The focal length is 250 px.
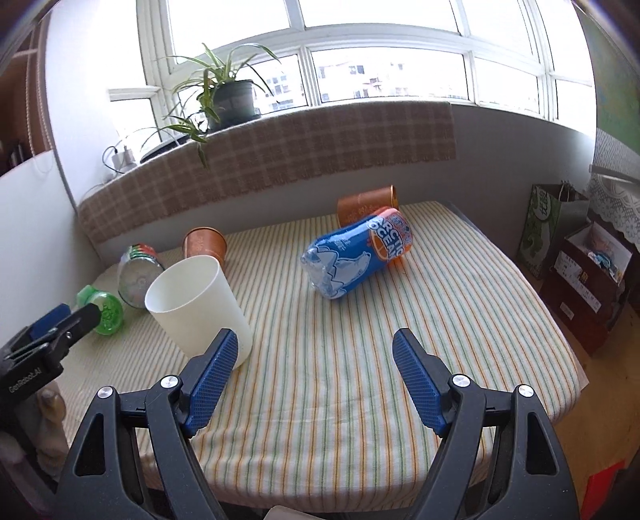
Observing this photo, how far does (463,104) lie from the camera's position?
13.69 inches

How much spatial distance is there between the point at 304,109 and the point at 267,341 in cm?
37.6

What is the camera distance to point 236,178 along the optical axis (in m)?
0.431

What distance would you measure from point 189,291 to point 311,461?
185mm

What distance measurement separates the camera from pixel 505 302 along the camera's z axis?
0.207 m

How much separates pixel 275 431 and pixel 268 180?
40.5 centimetres

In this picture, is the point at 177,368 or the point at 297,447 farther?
the point at 177,368

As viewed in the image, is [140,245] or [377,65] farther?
[377,65]

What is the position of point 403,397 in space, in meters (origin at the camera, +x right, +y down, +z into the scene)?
(0.068, 0.103, 0.165)

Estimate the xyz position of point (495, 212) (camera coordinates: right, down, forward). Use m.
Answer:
(0.454, -0.136, 0.489)

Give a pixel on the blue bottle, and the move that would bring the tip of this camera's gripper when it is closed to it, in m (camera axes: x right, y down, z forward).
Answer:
[357,251], offset (0.040, -0.051, 0.113)

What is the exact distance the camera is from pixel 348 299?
10.41 inches

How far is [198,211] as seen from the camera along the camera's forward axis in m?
0.468

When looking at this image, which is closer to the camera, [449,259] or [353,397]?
[353,397]

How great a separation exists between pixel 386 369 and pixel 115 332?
0.375 m

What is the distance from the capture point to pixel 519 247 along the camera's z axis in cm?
55.5

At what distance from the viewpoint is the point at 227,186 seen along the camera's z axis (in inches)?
17.28

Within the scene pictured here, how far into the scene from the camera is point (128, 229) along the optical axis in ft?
1.547
